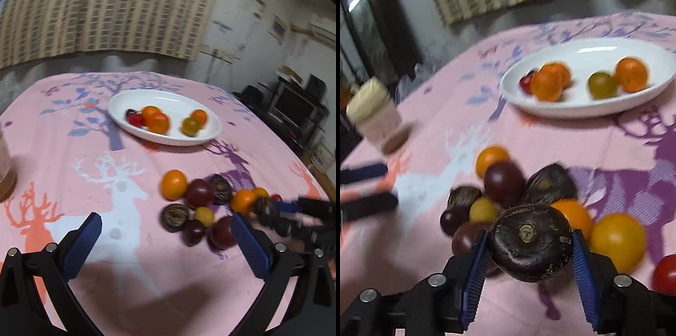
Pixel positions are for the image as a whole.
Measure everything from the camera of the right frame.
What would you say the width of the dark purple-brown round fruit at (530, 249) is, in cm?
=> 4.0 centimetres
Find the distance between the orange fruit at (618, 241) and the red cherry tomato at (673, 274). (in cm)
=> 3.8 centimetres
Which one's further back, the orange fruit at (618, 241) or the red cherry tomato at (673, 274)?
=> The orange fruit
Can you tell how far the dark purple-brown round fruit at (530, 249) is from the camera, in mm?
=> 104 millimetres
